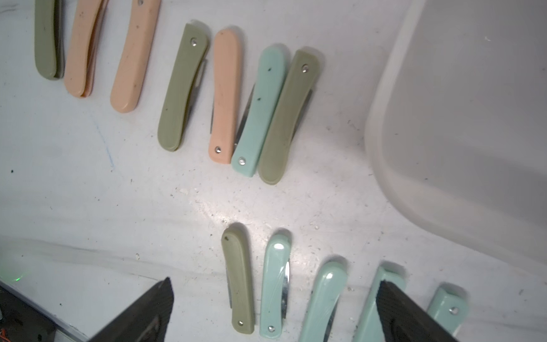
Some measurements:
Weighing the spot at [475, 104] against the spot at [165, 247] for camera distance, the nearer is the spot at [475, 104].
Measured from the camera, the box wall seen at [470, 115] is 15.0 cm away.
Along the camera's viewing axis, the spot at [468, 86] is 14.8 cm out.
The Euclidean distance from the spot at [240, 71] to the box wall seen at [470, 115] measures 17.5 cm.
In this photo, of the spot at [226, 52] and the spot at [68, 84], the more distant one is the spot at [68, 84].
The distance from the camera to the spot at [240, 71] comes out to 17.4 cm.
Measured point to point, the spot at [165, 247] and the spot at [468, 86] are 28.8 cm apart.
